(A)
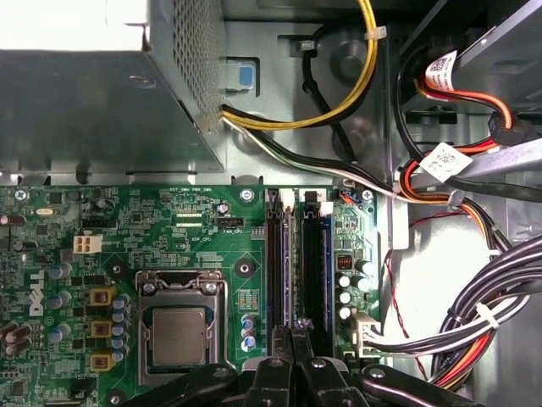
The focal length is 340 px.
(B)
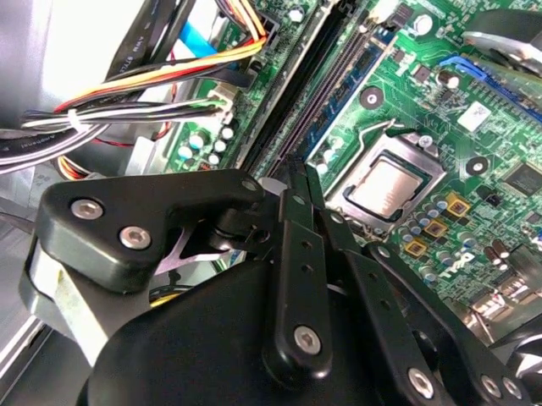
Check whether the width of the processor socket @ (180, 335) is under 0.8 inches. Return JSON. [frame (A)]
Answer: {"answer": false}
